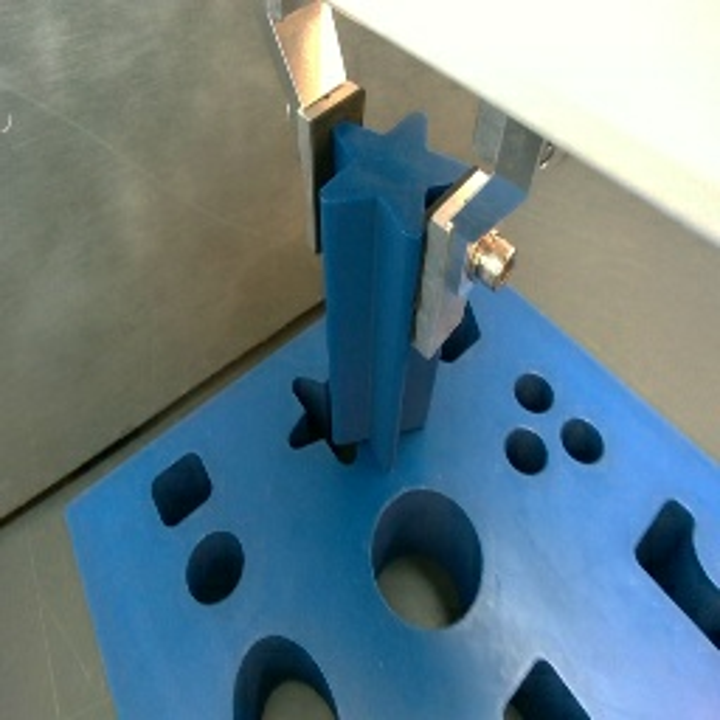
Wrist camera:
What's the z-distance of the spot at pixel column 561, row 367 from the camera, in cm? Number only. 21.7
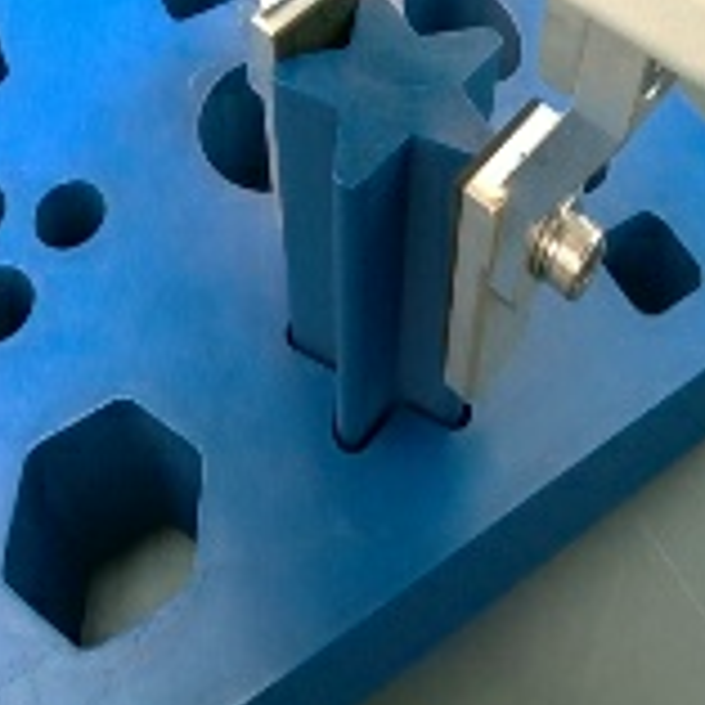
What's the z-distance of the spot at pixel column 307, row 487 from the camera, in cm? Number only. 15.0
